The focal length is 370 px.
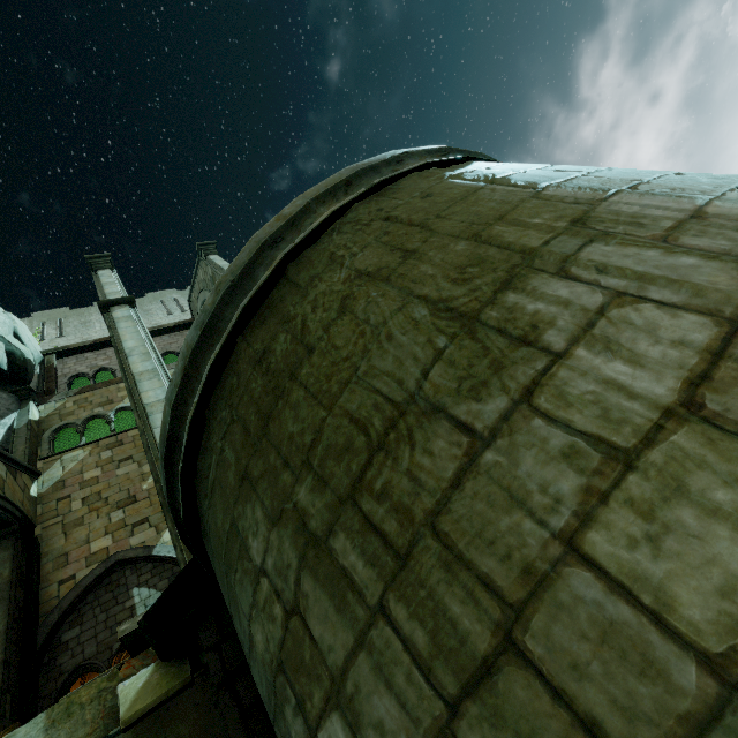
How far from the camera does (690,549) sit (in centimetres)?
94

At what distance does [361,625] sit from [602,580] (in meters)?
0.89

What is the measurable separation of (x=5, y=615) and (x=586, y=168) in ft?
40.8

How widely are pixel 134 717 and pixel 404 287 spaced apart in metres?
4.26

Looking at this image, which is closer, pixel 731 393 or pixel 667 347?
pixel 731 393

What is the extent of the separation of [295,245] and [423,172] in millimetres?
1194

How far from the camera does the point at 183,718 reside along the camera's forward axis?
3236 mm

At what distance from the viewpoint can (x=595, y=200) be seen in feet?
6.22

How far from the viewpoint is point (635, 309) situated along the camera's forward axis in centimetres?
132

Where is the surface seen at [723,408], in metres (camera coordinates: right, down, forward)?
(1.01, 0.11, 1.05)

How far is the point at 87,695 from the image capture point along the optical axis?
3484 millimetres

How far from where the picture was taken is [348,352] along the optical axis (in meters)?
1.94

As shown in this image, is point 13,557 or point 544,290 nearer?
point 544,290

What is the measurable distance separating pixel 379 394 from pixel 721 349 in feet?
3.91

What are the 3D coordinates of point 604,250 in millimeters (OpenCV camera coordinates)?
(997, -500, 1561)

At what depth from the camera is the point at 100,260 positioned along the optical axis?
48.8 ft

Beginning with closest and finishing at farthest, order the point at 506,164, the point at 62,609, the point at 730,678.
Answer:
the point at 730,678 < the point at 506,164 < the point at 62,609

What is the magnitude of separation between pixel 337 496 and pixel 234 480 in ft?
3.12

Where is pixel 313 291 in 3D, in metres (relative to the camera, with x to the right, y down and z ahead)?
(-0.36, -0.50, 2.35)

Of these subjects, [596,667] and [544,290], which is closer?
[596,667]

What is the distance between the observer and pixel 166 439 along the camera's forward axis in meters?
2.96

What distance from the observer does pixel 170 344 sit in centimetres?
2130

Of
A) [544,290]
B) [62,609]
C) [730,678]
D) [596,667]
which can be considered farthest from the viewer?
[62,609]
